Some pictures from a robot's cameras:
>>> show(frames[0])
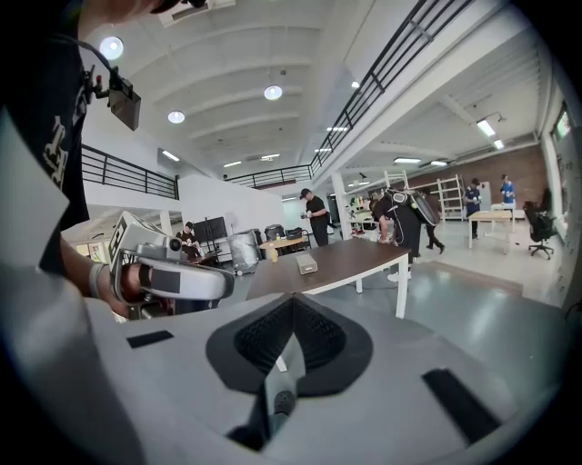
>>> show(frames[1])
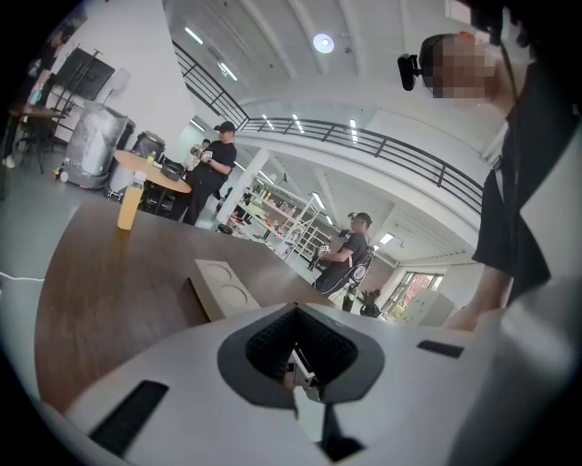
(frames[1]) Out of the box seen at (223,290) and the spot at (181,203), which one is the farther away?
spot at (181,203)
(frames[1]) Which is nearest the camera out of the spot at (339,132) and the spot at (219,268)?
spot at (219,268)
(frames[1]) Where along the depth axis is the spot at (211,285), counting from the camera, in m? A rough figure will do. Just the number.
0.3
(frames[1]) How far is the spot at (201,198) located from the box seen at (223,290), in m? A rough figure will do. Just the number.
1.8
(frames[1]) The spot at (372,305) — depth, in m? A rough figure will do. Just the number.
3.3
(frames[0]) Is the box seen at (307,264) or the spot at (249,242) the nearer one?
box seen at (307,264)
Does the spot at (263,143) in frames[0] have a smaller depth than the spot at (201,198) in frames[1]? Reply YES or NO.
NO.
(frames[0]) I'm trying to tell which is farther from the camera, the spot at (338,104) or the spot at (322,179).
spot at (322,179)
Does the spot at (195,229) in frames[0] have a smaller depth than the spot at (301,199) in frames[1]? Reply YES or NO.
NO.
